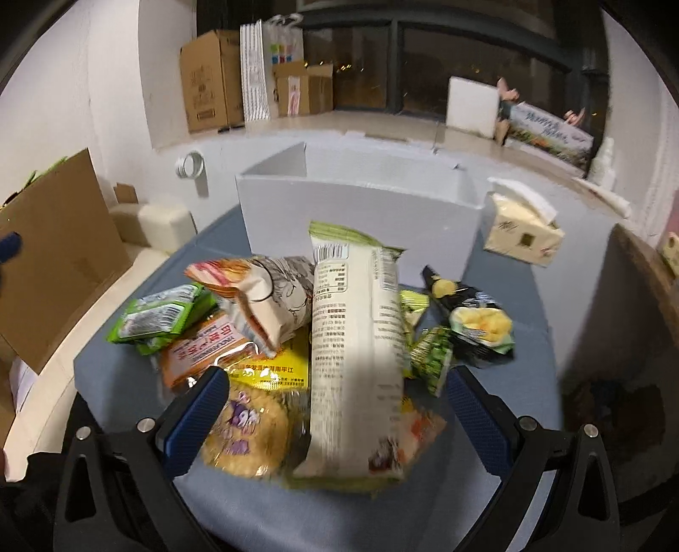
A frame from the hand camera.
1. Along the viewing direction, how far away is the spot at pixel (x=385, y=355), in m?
Roughly 0.155m.
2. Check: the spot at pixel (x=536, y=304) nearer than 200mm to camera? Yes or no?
no
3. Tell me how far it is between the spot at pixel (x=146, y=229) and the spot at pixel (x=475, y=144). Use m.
Best guess: 1.133m.
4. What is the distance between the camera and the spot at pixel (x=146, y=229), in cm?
81.3cm.
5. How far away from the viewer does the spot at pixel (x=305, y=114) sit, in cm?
Maybe 73.7cm.
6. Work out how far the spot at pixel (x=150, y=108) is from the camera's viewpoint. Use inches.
Its depth is about 22.0in.
